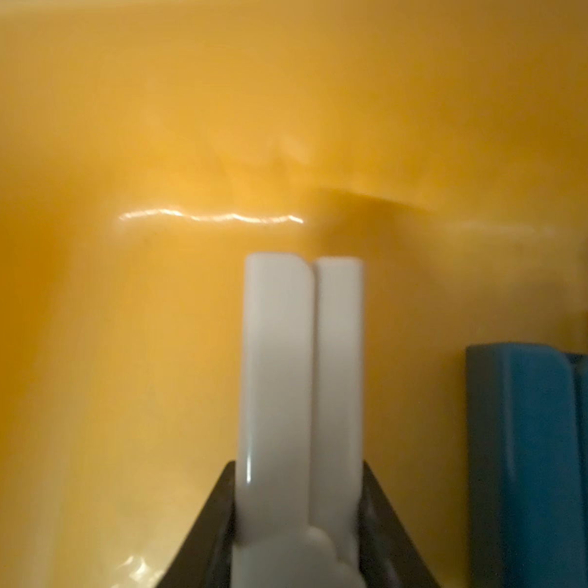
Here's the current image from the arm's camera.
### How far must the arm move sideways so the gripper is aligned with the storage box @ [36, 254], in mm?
About 89 mm left.

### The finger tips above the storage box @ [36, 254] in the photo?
No.

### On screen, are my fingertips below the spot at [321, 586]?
No.

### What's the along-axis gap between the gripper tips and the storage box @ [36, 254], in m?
0.041 m or so.

